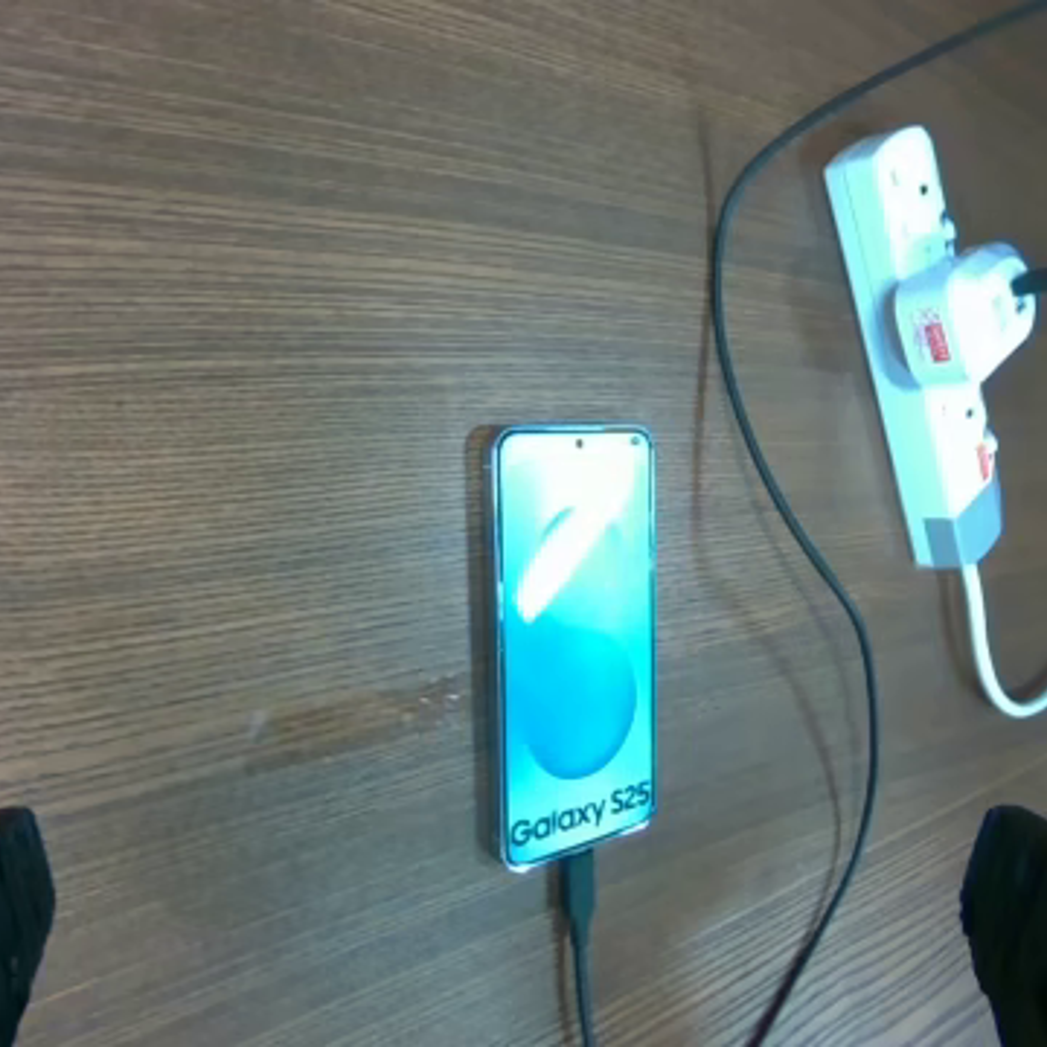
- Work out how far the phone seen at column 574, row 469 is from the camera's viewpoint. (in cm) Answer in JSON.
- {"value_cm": 32}
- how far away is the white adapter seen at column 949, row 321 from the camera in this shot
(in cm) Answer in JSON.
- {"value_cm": 39}
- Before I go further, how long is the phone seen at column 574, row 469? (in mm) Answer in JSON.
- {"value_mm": 147}
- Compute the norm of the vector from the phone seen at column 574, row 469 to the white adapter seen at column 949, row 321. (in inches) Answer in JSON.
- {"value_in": 7}
